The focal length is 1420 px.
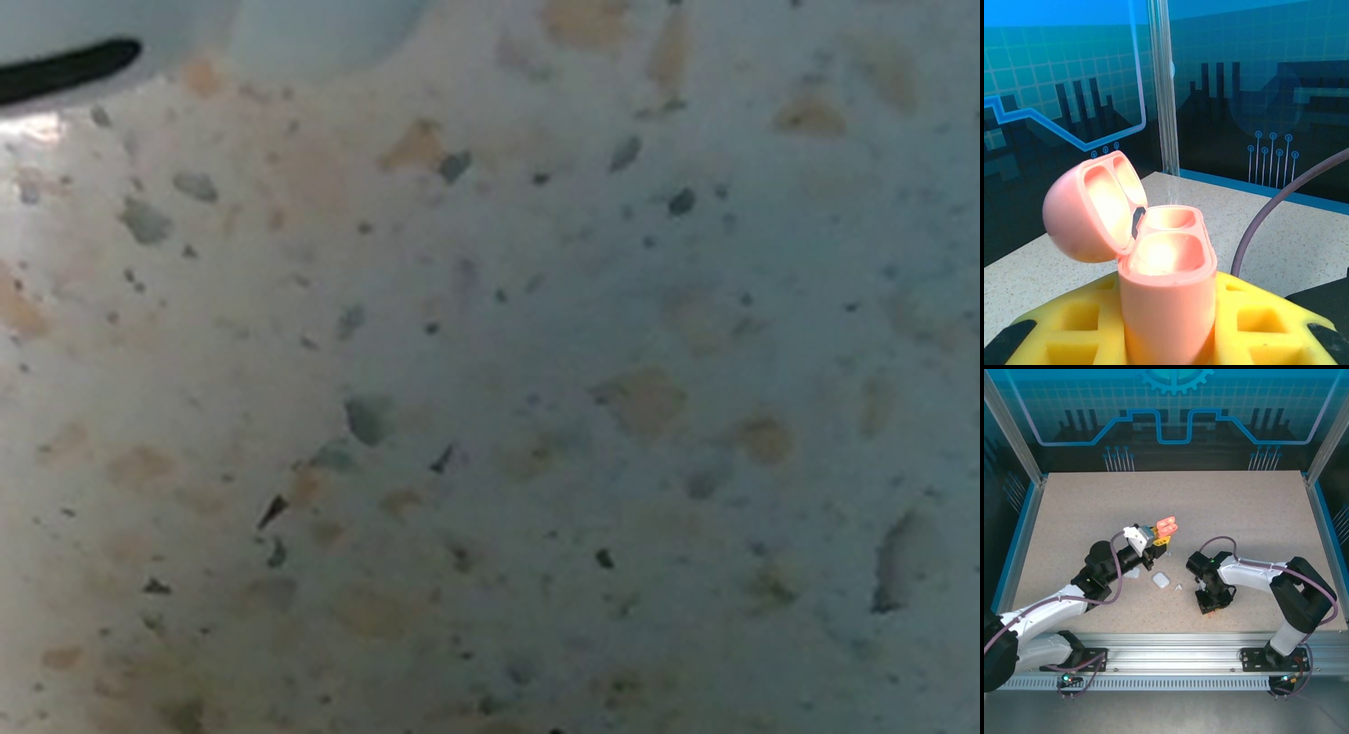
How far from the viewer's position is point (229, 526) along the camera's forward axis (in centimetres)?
7.2

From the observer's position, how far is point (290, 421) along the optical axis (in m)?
0.07

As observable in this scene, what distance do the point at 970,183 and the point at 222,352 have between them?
1.34 inches

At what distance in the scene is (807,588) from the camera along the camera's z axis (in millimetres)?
73

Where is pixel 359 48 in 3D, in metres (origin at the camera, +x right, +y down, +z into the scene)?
(-0.005, -0.011, 0.052)

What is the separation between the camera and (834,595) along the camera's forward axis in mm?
73

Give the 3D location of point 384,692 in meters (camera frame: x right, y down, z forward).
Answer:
(-0.006, 0.018, 0.078)

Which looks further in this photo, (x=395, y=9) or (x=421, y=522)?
(x=421, y=522)

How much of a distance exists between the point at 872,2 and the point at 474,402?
2.5 centimetres

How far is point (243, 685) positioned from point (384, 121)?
0.112 feet

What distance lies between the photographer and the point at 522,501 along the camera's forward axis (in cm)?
7.1

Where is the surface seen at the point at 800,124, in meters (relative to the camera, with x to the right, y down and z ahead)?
(0.013, -0.010, 0.061)

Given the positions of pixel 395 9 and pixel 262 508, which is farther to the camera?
pixel 262 508

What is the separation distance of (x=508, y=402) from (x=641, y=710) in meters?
0.02

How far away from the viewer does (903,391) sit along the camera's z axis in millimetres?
67

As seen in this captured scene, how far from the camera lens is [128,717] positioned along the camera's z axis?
0.260ft

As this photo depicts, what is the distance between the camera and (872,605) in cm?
7.4

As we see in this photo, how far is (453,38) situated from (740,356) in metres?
0.02

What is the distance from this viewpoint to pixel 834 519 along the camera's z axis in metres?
0.07

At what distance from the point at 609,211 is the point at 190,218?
1.9 cm
